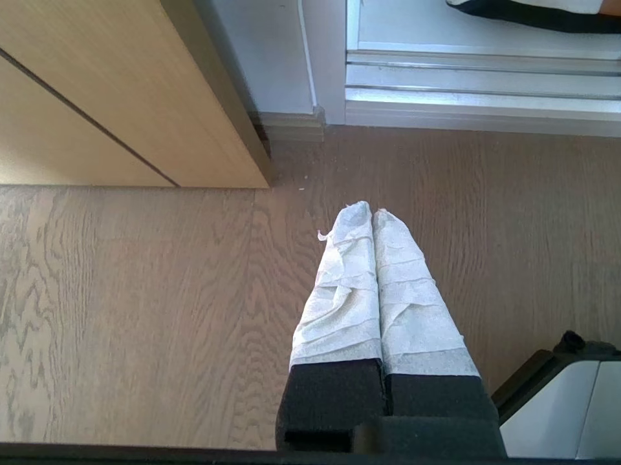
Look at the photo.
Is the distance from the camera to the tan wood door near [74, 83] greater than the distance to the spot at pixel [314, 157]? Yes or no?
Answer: no
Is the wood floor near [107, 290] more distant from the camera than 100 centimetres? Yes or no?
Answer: no
